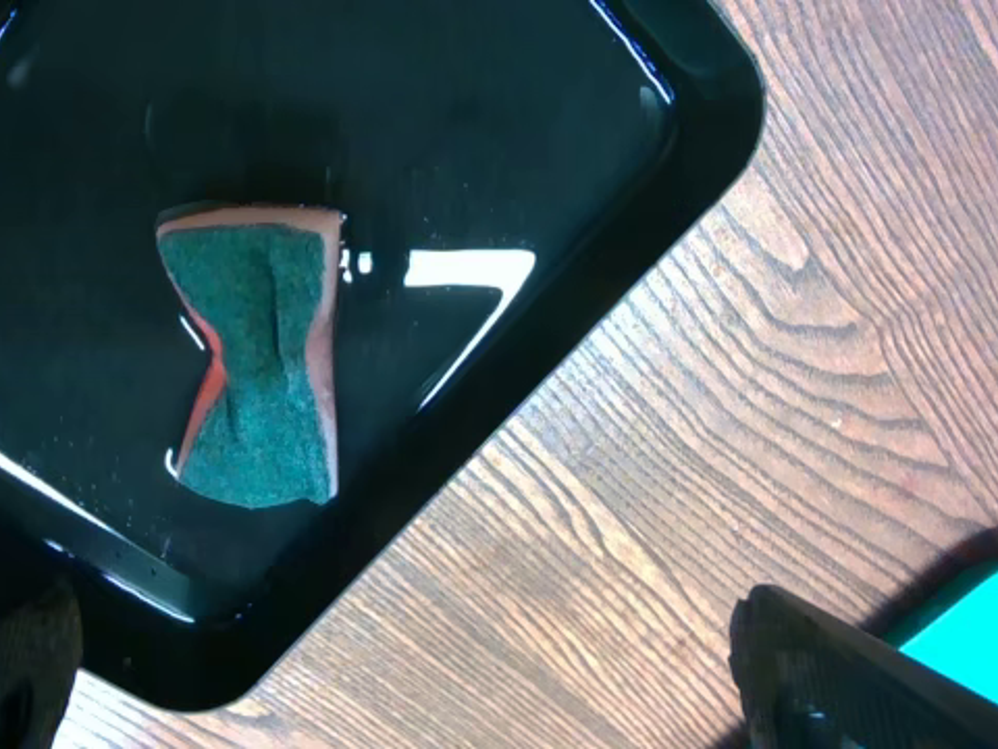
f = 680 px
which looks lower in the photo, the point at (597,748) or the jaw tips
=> The point at (597,748)
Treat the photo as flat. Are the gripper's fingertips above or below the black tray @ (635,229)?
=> Below
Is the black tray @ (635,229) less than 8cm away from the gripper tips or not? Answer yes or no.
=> No
